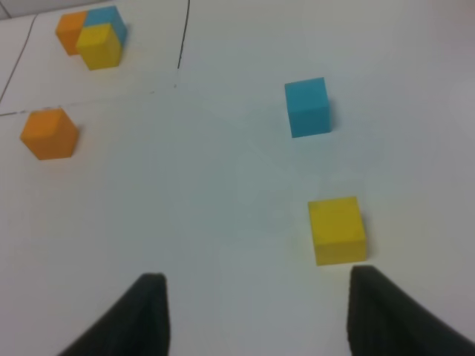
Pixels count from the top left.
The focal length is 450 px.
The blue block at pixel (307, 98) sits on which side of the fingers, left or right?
Right

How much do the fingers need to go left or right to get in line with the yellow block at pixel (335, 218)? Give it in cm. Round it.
8cm right

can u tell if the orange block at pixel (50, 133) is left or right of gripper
Left

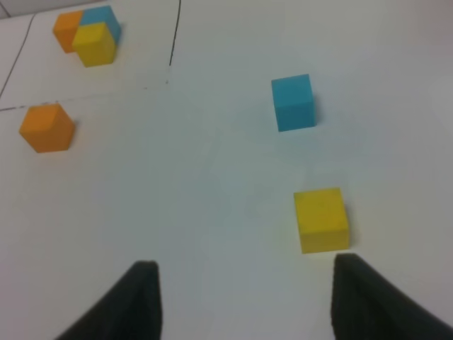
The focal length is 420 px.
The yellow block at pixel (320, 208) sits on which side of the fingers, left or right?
Right

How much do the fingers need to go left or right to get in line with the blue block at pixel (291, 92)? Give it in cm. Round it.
7cm right

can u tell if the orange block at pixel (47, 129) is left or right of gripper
Left

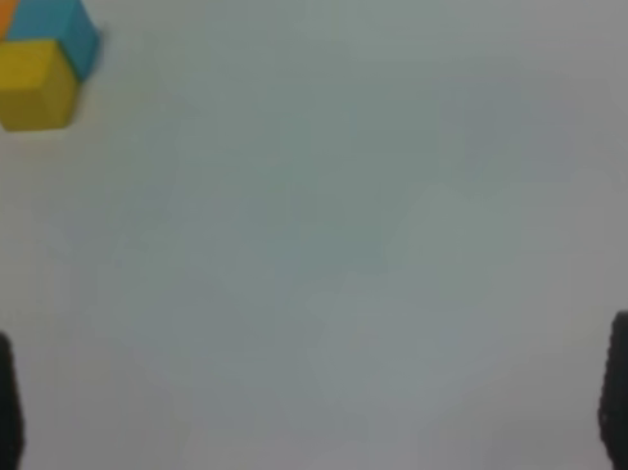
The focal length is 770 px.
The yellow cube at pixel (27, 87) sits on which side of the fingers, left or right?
Left

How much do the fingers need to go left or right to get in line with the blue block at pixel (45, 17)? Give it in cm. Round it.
14cm left

